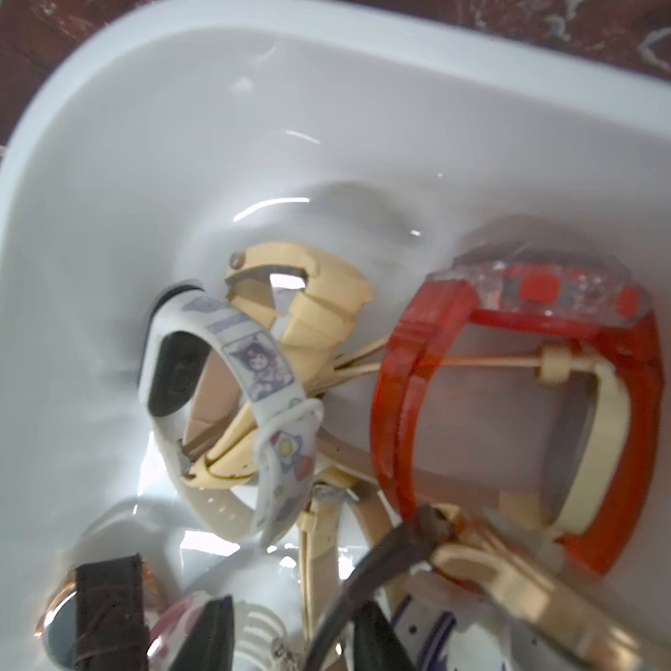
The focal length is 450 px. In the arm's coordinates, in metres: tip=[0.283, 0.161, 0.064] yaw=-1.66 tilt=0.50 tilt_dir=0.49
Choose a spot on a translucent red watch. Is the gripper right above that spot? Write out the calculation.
Translucent red watch: pixel (564, 296)
Going straight down, the gripper lands at: (323, 550)
Gap right in the picture ≈ 0.052 m
Gap up in the picture ≈ 0.065 m
Picture right, in the arm's axes = (cos(yaw), sin(yaw)) = (cos(-1.66), sin(-1.66)) = (-0.089, -0.996)
Picture up, in the arm's axes = (-sin(yaw), cos(yaw)) = (0.996, -0.089)
Move = gap right · picture right + gap up · picture up = 0.052 · (-0.089, -0.996) + 0.065 · (0.996, -0.089) = (0.060, -0.058) m
New position = tip + move = (0.283, 0.161) + (0.060, -0.058) = (0.343, 0.103) m
Distance to move = √(0.060² + (-0.058)²) = 0.083 m
Lined up (within 0.02 m)? 0.083 ≥ 0.02, so no
